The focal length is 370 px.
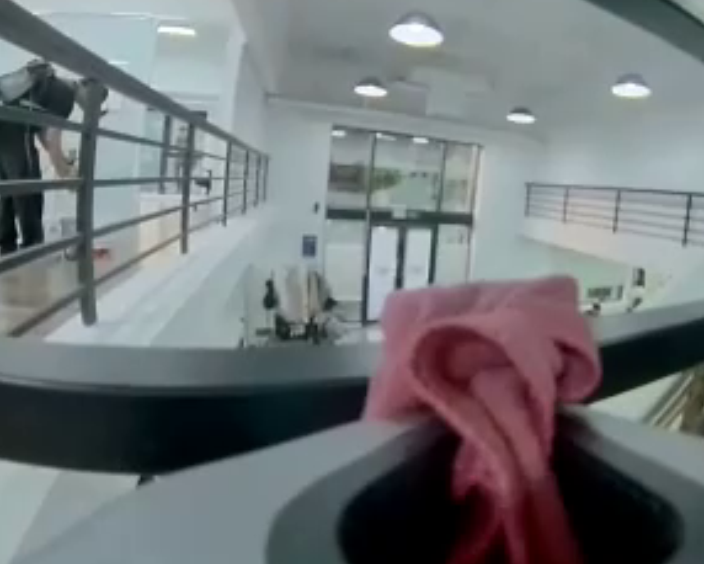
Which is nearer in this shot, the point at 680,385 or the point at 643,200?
the point at 680,385

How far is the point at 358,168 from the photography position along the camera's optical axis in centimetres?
740.6

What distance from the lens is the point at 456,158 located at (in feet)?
25.11

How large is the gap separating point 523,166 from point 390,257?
370.7cm

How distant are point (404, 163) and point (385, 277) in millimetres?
2466

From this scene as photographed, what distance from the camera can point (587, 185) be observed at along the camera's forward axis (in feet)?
18.93

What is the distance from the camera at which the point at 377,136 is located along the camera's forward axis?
7.29 m

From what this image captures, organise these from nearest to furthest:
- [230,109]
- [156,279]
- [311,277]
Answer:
[156,279] < [230,109] < [311,277]

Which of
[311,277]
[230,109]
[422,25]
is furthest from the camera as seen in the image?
[311,277]

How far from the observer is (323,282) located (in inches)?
293.13

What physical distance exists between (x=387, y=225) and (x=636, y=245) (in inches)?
193.16

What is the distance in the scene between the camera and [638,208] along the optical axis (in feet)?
15.10

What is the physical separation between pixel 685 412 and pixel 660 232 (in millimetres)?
3222

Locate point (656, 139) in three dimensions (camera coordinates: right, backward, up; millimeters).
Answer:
(4696, -4213, 2215)

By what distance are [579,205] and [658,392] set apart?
16.005 ft

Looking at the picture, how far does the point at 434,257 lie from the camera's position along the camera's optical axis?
820.3cm

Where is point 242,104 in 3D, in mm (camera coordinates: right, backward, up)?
(-1459, -4467, 2114)

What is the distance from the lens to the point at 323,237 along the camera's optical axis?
24.621 feet

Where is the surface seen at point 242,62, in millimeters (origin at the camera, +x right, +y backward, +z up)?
(-1375, -3922, 2376)

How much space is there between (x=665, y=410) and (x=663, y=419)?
0.285 ft

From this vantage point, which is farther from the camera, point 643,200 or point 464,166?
point 464,166

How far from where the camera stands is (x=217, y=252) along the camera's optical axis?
2.58 meters

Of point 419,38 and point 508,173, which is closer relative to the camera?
point 419,38
